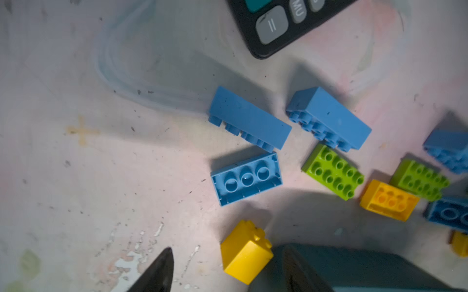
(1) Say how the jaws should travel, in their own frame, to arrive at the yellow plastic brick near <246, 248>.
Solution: right 1.8 centimeters, down 4.9 centimeters and forward 3.9 centimeters
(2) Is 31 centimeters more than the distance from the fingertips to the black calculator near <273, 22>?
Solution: yep
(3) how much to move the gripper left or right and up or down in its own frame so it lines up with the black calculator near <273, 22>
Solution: right 3.4 centimeters and up 11.6 centimeters
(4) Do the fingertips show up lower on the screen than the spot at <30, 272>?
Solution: nope
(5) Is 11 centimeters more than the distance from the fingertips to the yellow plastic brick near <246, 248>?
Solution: yep
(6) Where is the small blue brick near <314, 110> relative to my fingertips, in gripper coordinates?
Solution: right 7.0 centimeters, up 6.2 centimeters and forward 6.9 centimeters
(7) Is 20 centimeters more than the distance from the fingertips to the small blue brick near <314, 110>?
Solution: yep
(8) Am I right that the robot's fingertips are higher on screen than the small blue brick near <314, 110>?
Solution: nope
